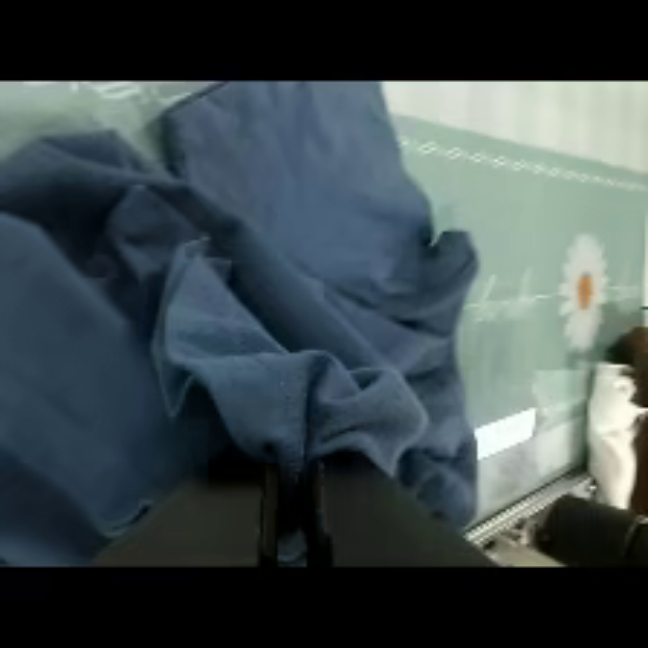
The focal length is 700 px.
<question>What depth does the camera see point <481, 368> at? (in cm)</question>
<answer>55.2</answer>
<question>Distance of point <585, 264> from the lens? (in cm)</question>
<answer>68.7</answer>
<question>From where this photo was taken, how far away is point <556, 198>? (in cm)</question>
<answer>62.5</answer>
